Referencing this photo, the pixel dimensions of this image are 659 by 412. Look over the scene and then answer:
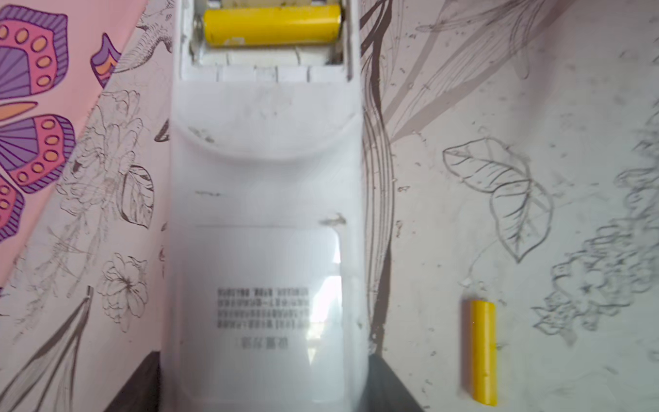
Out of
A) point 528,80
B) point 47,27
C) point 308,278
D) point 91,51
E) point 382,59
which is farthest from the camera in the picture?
point 91,51

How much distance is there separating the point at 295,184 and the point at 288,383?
0.047 meters

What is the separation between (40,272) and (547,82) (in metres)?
0.442

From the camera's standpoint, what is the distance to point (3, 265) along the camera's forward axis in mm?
323

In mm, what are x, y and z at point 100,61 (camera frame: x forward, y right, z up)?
(344, -279, 165)

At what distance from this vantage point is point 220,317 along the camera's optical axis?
0.082 meters

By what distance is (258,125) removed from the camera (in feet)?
0.285

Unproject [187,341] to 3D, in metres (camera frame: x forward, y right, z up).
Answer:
(0.080, -0.037, -0.032)

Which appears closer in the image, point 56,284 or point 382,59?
point 382,59

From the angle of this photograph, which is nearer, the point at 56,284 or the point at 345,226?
the point at 345,226

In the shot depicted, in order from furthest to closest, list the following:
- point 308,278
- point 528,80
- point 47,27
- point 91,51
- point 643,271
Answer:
point 91,51 → point 47,27 → point 528,80 → point 643,271 → point 308,278

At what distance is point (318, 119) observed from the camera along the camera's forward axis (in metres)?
0.090

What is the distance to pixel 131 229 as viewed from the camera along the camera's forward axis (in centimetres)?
26.8

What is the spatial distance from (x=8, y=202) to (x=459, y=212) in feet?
1.468

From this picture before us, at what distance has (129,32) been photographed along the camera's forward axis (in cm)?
35.8

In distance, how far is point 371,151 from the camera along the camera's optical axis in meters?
0.223

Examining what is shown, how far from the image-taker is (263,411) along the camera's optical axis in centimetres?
8.1

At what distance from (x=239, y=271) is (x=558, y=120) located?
192 millimetres

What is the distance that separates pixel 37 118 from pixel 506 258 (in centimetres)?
44.6

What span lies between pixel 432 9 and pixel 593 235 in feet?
0.509

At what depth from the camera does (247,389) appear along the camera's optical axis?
8.1 centimetres

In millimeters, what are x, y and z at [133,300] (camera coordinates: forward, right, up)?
(250, -164, -74)

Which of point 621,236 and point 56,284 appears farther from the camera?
point 56,284
